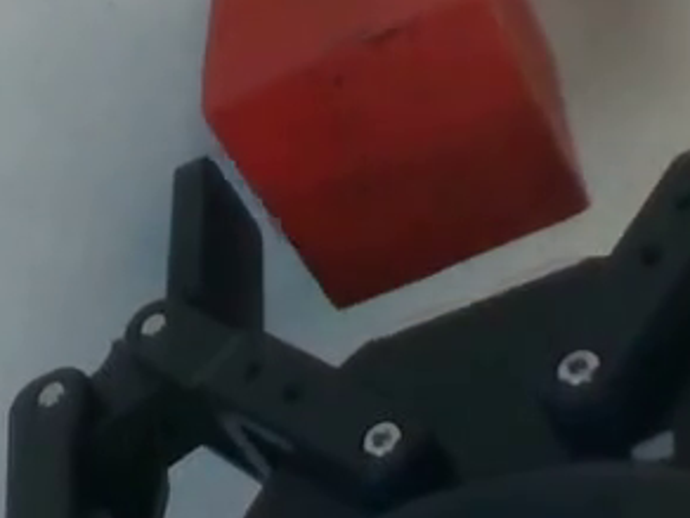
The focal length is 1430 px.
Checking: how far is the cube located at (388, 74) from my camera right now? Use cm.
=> 22.3
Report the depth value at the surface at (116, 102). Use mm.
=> 285
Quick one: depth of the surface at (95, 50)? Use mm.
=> 277
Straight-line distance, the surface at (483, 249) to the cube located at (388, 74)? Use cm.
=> 3.9
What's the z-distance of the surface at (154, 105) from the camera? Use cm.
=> 28.5
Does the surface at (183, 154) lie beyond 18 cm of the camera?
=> yes
